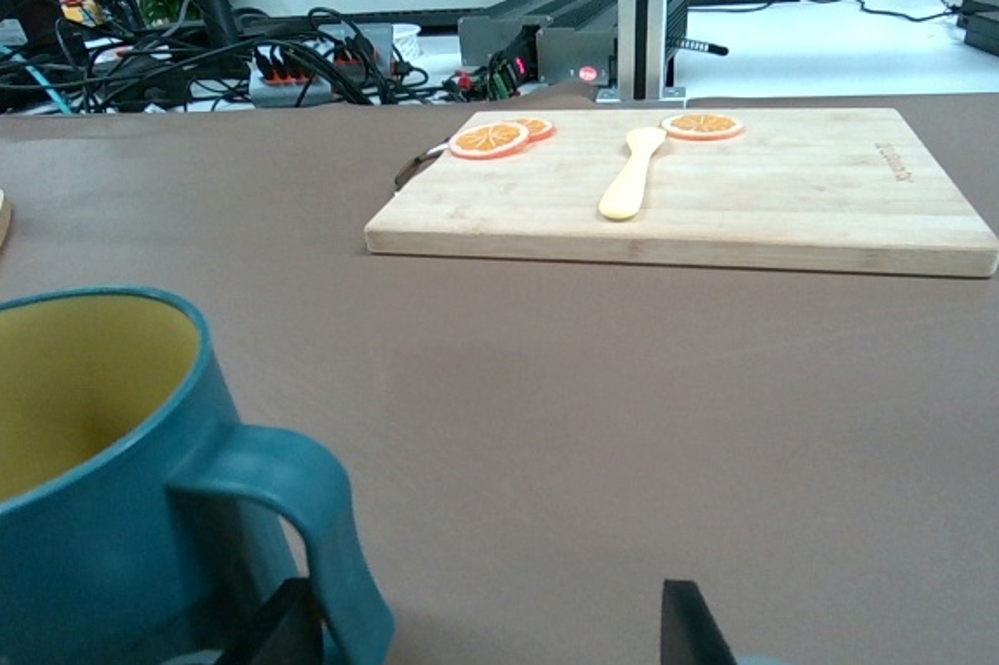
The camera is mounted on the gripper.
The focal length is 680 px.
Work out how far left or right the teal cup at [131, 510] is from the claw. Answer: Left by 6.0 centimetres.
